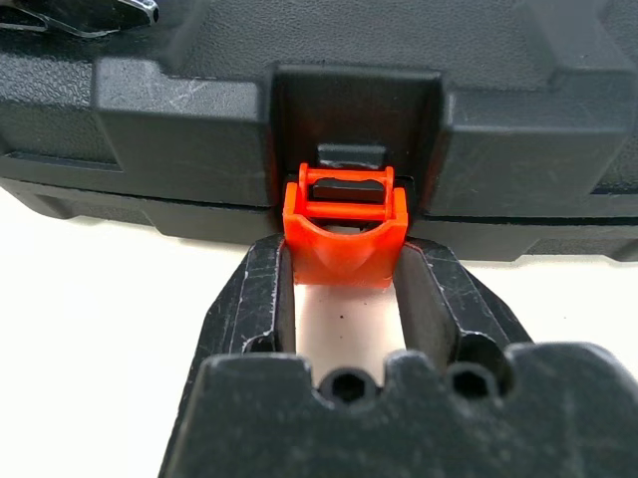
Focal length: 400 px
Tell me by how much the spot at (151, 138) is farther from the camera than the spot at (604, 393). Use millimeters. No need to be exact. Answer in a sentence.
Depth-wise, the spot at (151, 138) exceeds the spot at (604, 393) by 36 mm.
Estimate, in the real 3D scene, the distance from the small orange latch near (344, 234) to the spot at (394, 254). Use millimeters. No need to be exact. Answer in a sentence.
Going straight from the small orange latch near (344, 234) to the spot at (394, 254) covers 13 mm.
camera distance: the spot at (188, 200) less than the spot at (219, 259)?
Yes
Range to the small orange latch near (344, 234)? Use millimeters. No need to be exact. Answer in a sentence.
From where the picture was taken, the small orange latch near (344, 234) is about 99 mm away.
